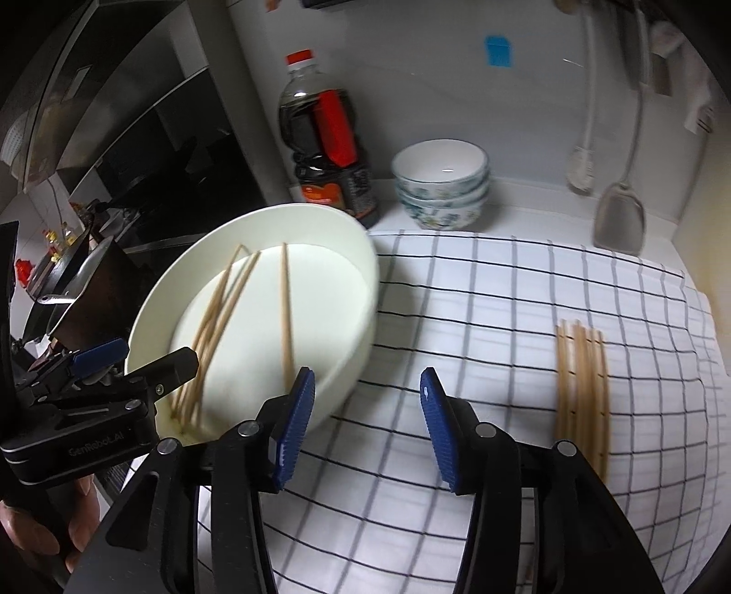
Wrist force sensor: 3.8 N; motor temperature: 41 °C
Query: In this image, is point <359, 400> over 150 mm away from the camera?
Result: yes
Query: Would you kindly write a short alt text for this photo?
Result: A gripper with blue-tipped jaws reaches over a kitchen counter with a pale basin and wooden chopsticks.
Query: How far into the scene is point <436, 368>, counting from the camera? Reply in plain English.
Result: I'd estimate 244 mm.
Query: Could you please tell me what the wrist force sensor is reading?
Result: The wrist force sensor is reading 3.8 N.
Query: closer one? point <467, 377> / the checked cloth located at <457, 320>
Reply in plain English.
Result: Point <467, 377> is nearer the lens.
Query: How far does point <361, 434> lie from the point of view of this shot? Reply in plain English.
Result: I'd estimate 219 mm.
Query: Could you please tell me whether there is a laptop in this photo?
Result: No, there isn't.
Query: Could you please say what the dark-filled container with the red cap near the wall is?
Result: It is a plastic bottle of dark liquid.
